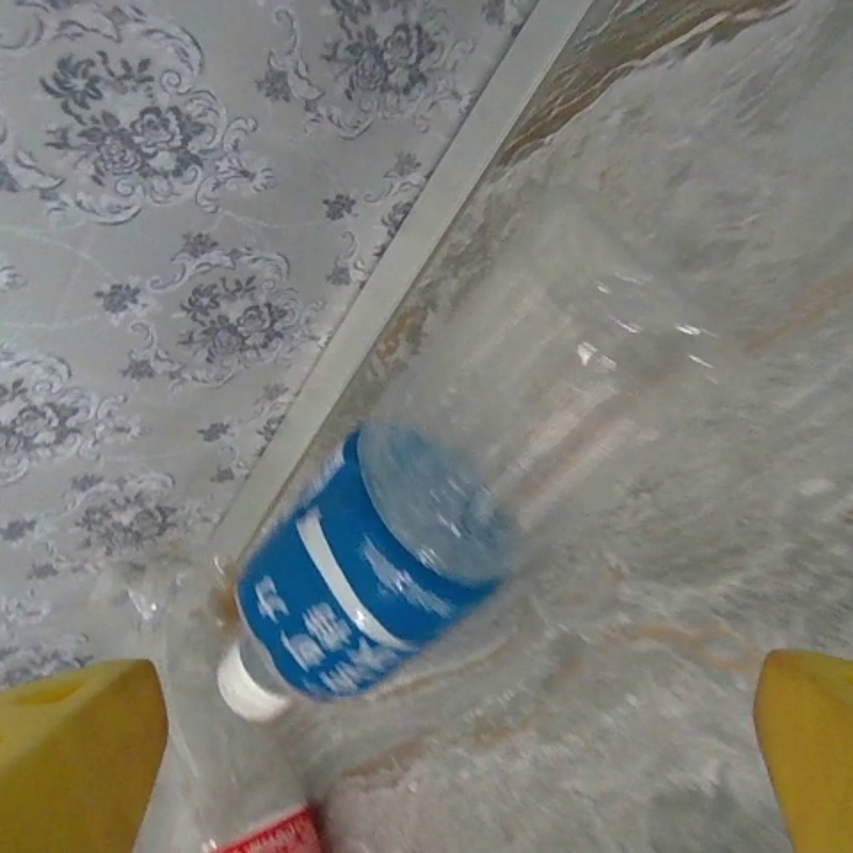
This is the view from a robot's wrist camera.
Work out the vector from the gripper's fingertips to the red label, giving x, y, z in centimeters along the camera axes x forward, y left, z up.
(16.9, 6.0, -11.7)

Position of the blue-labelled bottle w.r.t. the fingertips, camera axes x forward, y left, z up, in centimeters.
(13.7, -2.2, 3.8)

